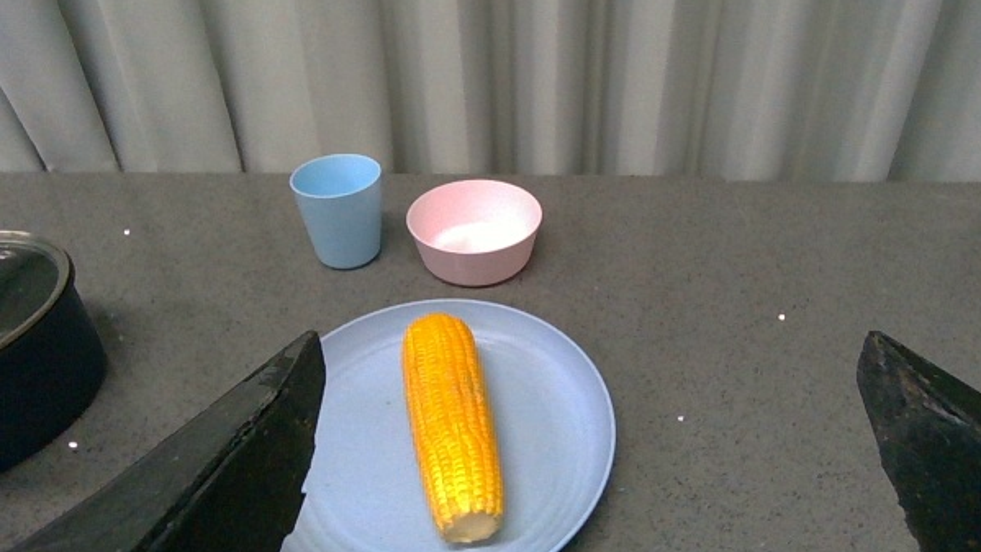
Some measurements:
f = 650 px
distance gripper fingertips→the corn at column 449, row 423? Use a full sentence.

Right now, the corn at column 449, row 423 is 30.1 cm from the gripper tips.

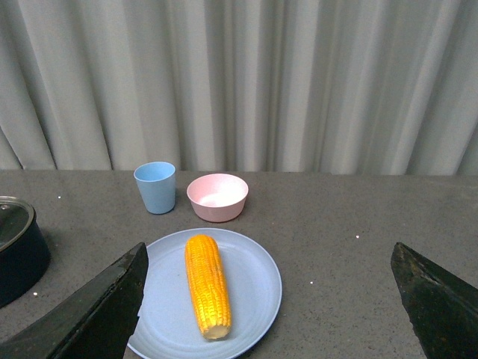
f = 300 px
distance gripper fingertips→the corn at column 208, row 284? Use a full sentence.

Right now, the corn at column 208, row 284 is 30.1 cm from the gripper tips.

